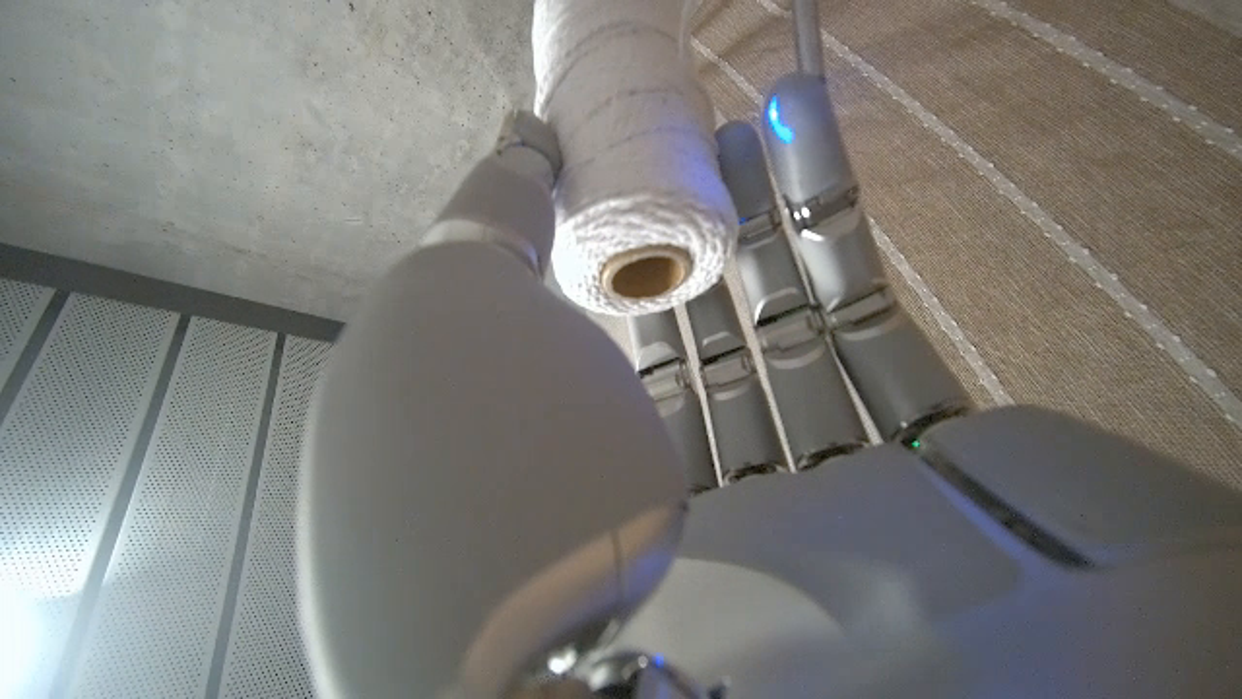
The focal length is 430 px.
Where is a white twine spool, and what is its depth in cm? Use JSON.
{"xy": [645, 204], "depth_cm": 10.1}
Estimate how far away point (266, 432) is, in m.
1.000
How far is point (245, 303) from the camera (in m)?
1.101
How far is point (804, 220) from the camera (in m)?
0.106
